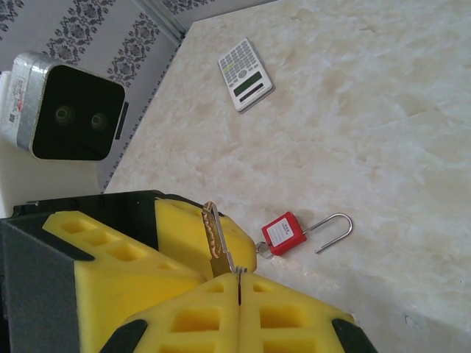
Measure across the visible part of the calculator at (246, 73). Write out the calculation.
Real size ≈ 7.8 cm
Endpoints: (227, 84), (262, 65)
Apparent size = sqrt((262 - 227)^2 + (84 - 65)^2) = 40 px
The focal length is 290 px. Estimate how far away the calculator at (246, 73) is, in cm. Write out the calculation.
Depth = focal length * real size / apparent size = 290 * 7.8 / 40 = 56.5 cm
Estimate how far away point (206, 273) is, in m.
0.143
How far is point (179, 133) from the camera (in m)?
0.618
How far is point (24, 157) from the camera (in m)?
0.135
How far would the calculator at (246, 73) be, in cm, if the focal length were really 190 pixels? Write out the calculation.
Depth = focal length * real size / apparent size = 190 * 7.8 / 40 = 37.0 cm
